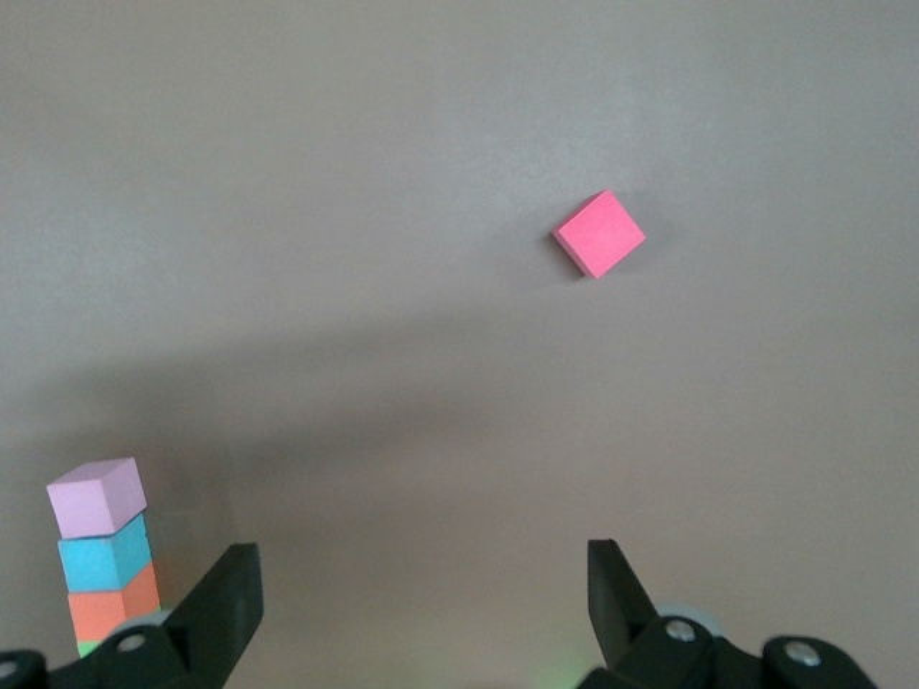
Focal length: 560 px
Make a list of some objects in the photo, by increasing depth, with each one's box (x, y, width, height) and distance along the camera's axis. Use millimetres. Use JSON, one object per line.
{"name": "pink cube", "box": [553, 189, 92, 89], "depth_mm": 513}
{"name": "pink cube", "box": [47, 458, 99, 82], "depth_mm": 582}
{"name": "blue cube", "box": [59, 514, 92, 79], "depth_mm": 591}
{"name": "orange cube", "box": [67, 563, 92, 79], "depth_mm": 604}

